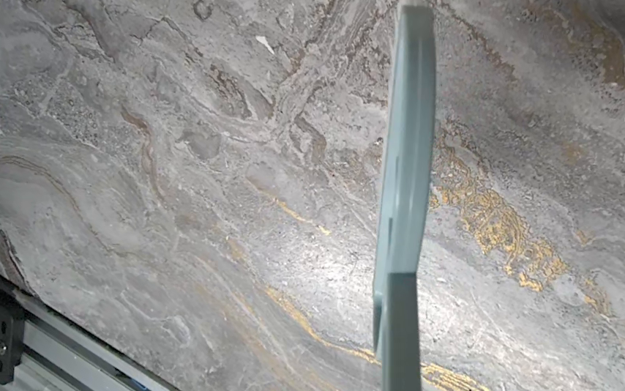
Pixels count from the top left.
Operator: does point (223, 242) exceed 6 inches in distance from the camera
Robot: yes
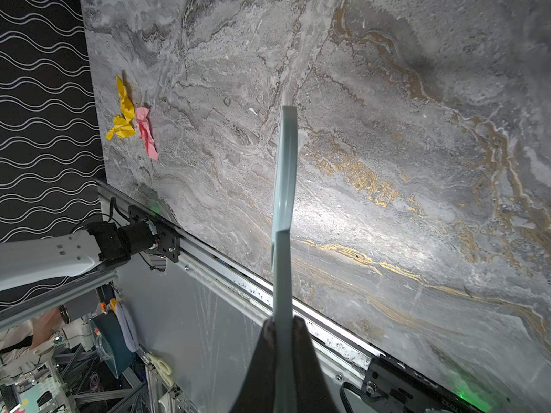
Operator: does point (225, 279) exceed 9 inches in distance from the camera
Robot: yes
